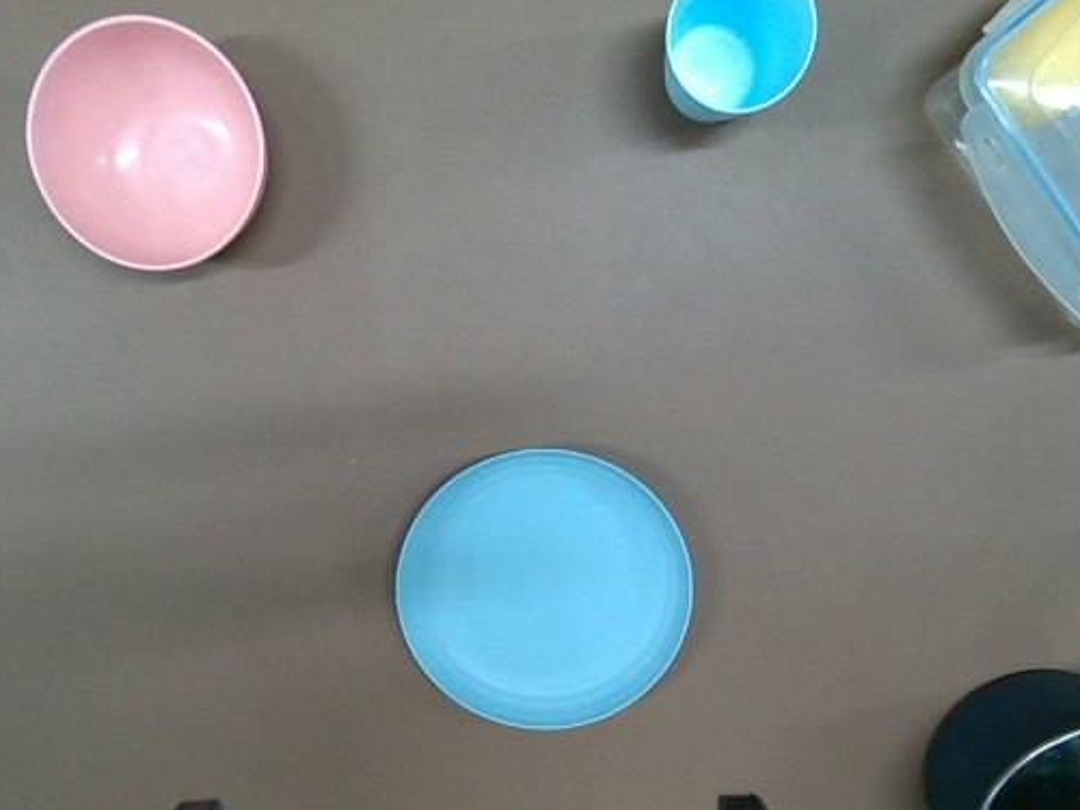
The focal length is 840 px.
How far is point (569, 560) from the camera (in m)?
0.580
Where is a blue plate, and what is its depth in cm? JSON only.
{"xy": [547, 571], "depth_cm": 58.2}
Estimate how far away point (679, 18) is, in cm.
48.4
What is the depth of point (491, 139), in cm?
51.7
